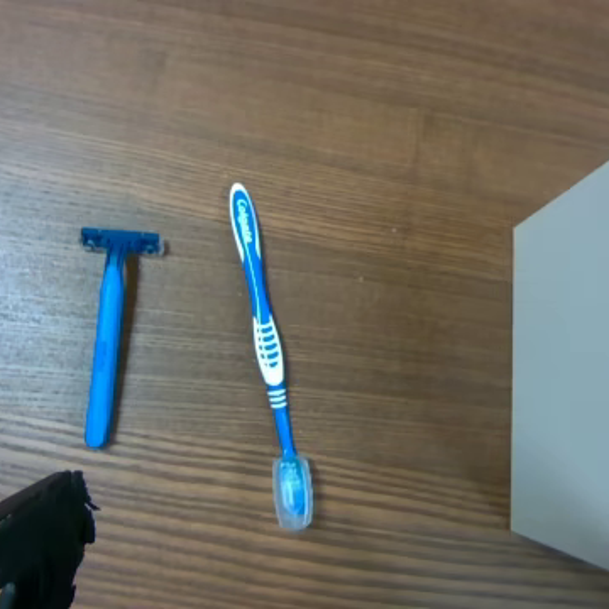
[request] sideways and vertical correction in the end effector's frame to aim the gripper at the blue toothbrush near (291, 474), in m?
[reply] 0.031 left, 0.125 down
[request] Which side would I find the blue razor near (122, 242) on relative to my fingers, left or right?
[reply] left
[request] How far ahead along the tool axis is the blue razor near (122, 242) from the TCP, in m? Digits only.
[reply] 0.202
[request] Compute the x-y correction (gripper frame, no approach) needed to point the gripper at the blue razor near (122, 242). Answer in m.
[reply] 0.121 left, 0.024 down
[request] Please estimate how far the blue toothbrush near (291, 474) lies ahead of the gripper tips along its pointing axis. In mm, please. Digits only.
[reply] 140
